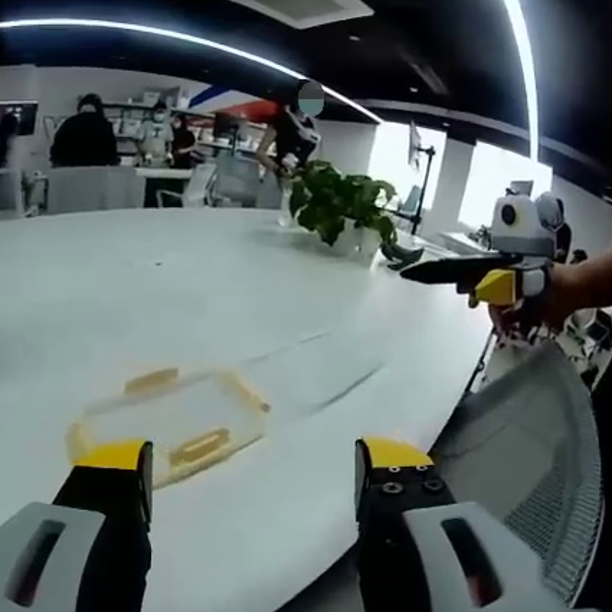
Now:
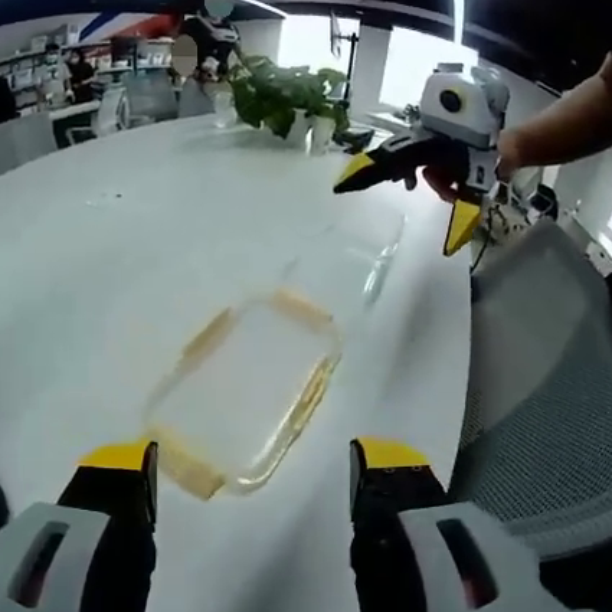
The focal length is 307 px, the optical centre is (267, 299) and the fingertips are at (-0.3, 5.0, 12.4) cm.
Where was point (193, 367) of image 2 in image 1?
[131, 403]
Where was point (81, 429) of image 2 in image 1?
[38, 408]
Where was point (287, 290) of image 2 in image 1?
[238, 373]
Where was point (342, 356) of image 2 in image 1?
[255, 439]
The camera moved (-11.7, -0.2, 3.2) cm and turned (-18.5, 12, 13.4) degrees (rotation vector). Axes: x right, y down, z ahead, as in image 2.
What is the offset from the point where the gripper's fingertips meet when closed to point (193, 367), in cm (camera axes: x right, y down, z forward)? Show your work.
Same point in image 1: (131, 403)
Lens distortion: too large to triangulate
Estimated depth ≈ 24.2 cm
Right of the camera ≈ -6.0 cm
Down from the camera ≈ 5.6 cm
Offset = (right, down, depth) − fingertips = (-6.0, 5.6, 24.2) − (-0.3, 5.0, 12.4) = (-5.7, 0.6, 11.8) cm
If I closed now, would that point be between the fingertips? no
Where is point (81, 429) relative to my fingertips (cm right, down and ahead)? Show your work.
Same point in image 1: (38, 408)
Lens distortion: too large to triangulate
Estimated depth ≈ 18.3 cm
Right of the camera ≈ -13.9 cm
Down from the camera ≈ 9.7 cm
Offset = (right, down, depth) − fingertips = (-13.9, 9.7, 18.3) − (-0.3, 5.0, 12.4) = (-13.6, 4.7, 5.9) cm
If I closed now, would that point be between the fingertips? no
